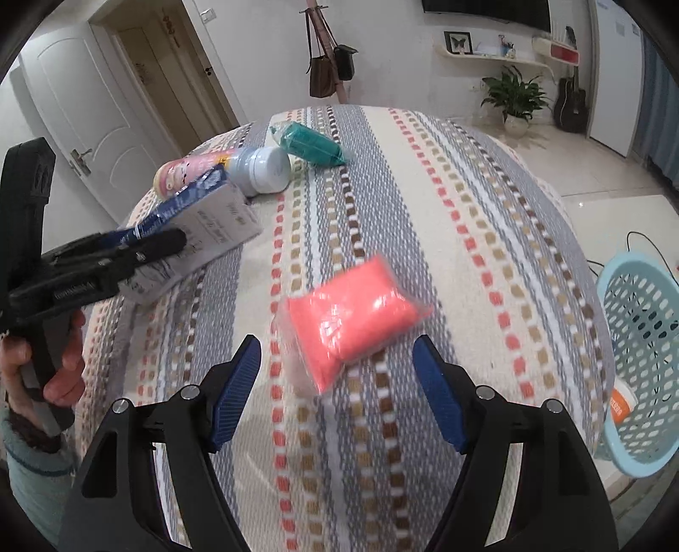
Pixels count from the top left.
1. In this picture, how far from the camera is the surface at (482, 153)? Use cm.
18.1 cm.
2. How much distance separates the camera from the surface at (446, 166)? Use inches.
7.2 in.
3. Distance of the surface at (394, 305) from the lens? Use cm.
11.6 cm.
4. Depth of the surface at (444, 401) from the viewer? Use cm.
7.7 cm.
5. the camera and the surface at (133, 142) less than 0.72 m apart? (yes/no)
No.
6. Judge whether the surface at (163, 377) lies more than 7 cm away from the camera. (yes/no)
Yes.
